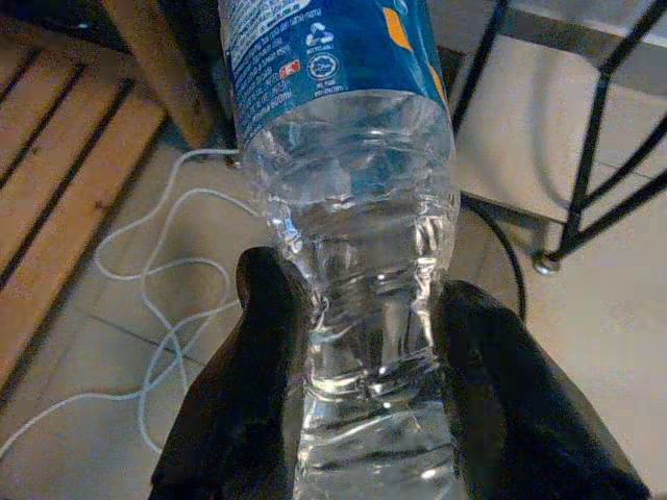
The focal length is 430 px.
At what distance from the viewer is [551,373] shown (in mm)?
65

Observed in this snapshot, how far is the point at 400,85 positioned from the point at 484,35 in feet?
1.50

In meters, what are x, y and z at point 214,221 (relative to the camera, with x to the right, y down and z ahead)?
(-0.209, -0.047, 0.715)

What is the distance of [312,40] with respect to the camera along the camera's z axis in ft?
0.30

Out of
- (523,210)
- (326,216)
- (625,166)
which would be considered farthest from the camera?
(523,210)

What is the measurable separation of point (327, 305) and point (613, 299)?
0.70 m

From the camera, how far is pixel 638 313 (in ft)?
2.11

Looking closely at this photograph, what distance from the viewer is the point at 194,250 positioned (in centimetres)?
70.1

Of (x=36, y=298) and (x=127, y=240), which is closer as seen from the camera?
(x=36, y=298)

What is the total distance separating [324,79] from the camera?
0.296 ft

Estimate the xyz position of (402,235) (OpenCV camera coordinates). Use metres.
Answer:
(0.015, -0.003, 0.097)

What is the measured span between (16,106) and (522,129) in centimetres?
75.7

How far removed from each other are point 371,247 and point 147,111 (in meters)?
0.64

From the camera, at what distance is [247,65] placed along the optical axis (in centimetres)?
9.9

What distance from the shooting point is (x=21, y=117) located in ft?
1.98

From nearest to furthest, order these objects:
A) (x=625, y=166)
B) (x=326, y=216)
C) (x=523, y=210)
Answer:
(x=326, y=216)
(x=625, y=166)
(x=523, y=210)

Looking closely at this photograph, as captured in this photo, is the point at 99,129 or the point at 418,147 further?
the point at 99,129

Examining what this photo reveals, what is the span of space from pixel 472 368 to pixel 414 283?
0.03m

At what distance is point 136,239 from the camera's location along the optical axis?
708mm

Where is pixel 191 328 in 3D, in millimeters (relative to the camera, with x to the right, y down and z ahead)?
(-230, 125, 664)

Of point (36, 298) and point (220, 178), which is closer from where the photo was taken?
point (36, 298)

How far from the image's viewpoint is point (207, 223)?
0.71 metres

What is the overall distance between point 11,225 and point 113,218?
0.16 meters
